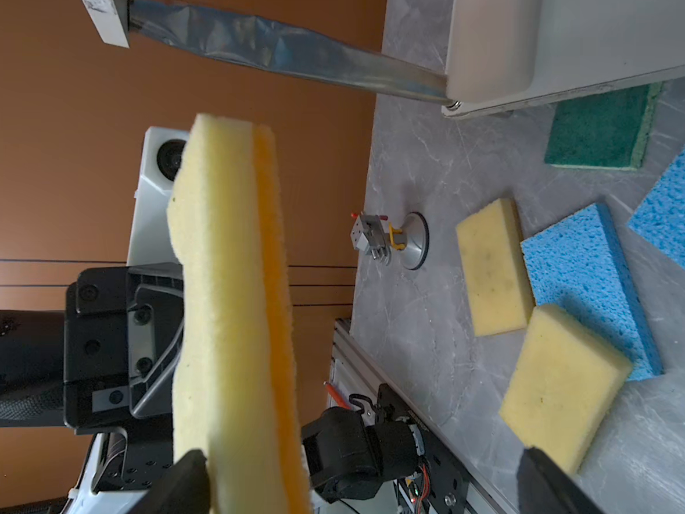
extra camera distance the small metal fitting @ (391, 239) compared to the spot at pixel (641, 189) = 0.239 m
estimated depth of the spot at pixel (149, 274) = 0.195 m
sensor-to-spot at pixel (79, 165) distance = 0.590 m
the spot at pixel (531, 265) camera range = 0.338 m
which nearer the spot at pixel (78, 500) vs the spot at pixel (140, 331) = the spot at pixel (140, 331)
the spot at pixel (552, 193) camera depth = 0.335 m
